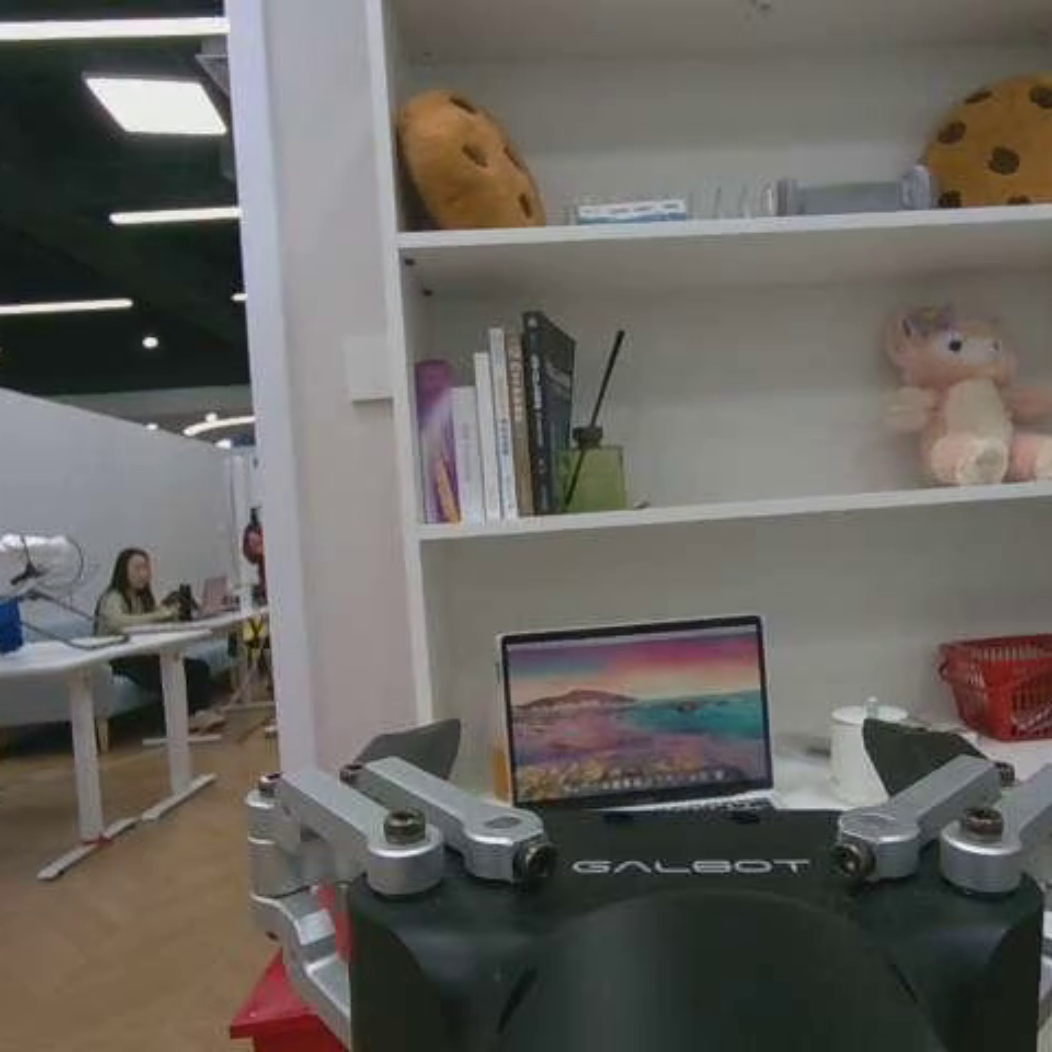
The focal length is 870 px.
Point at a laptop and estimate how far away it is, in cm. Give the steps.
Location: (636, 711)
Edges: (508, 723), (768, 703)
Span in the image = sqrt((768 - 508)**2 + (723 - 703)**2) = 261 px
Actual span ~ 29.6 cm
Depth = focal length * actual span / span in the image = 870 * 29.6 / 261 = 98.7 cm
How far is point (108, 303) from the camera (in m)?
6.14
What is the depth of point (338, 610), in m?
1.26
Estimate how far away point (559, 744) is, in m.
0.97
